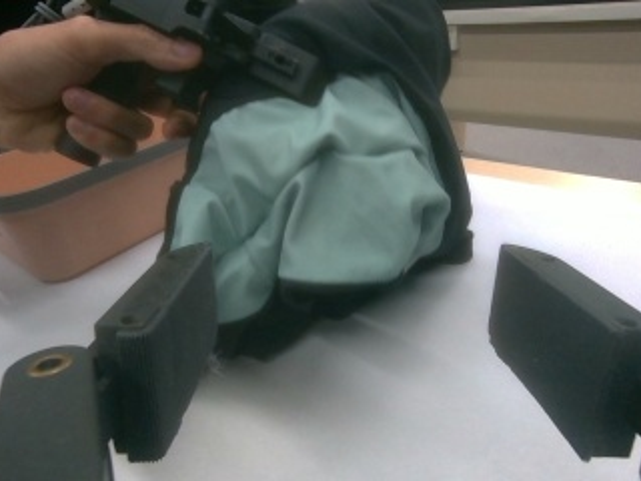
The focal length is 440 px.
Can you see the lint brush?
no
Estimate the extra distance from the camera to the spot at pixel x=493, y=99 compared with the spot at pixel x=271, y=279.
about 135.1 cm
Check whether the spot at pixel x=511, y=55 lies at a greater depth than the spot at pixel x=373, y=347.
yes
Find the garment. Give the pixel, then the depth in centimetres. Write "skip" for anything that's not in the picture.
x=321, y=189, 21.5 cm
